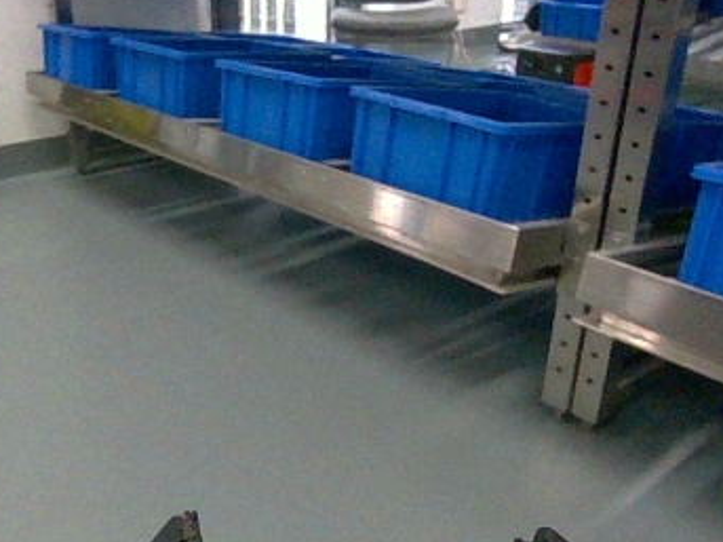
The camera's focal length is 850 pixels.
the surface at (258, 70) vs the surface at (549, 150) nearer camera: The surface at (549, 150).
the surface at (656, 277) z distance from camera: 4 ft.
the surface at (247, 182) depth: 6 ft.
depth of the surface at (591, 302): 4 ft.
the surface at (603, 89) camera depth: 4 ft.
the surface at (643, 136) distance from viewpoint: 4 ft.
the surface at (656, 277) to the surface at (549, 150) straight line: 1 ft.
